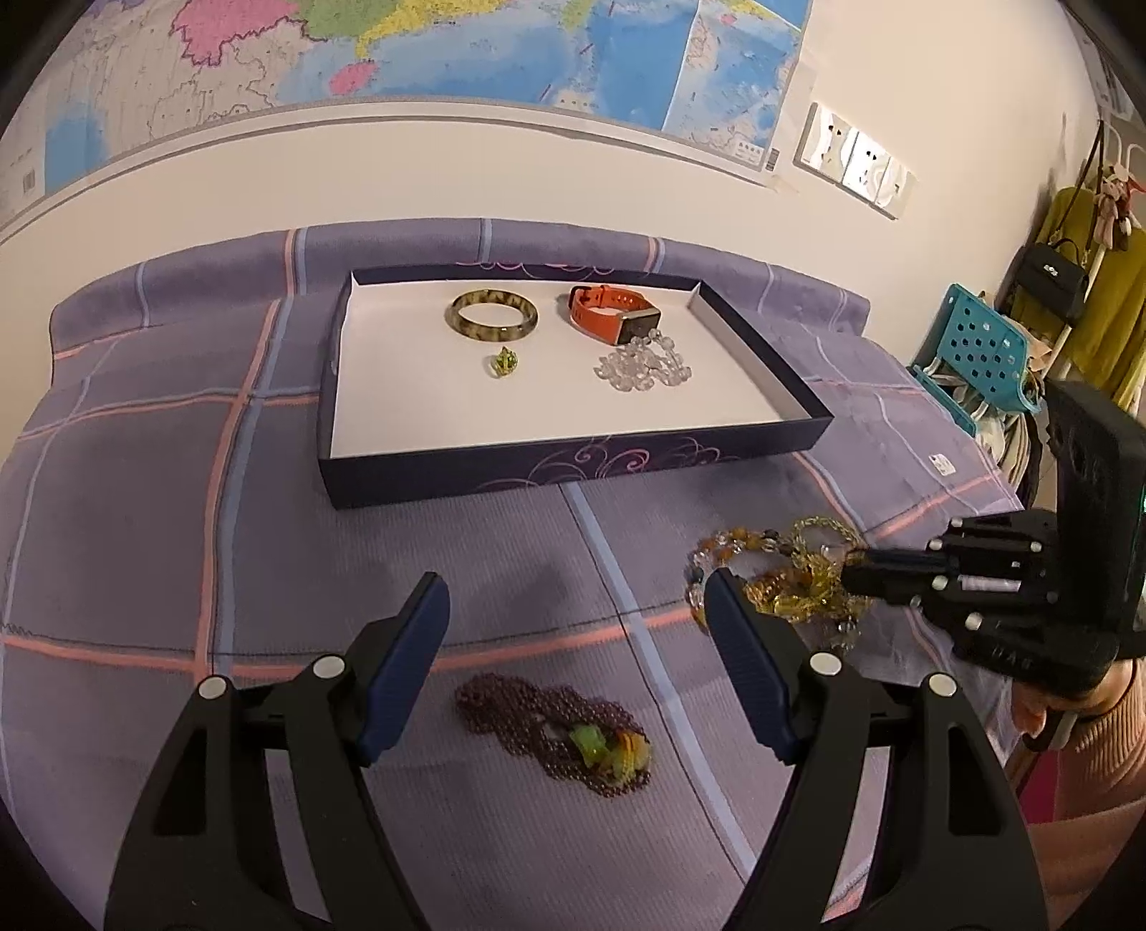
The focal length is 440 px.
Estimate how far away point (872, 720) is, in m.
0.058
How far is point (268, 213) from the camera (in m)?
0.263
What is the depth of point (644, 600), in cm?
17.7
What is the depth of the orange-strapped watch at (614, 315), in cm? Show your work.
Physical size ≈ 6.6 cm
Edges: (568, 305), (657, 325)
Apparent size = sqrt((657 - 568)^2 + (325 - 305)^2) = 91 px
Depth = focal length * physical size / apparent size = 440 * 6.6 / 91 = 31.9 cm
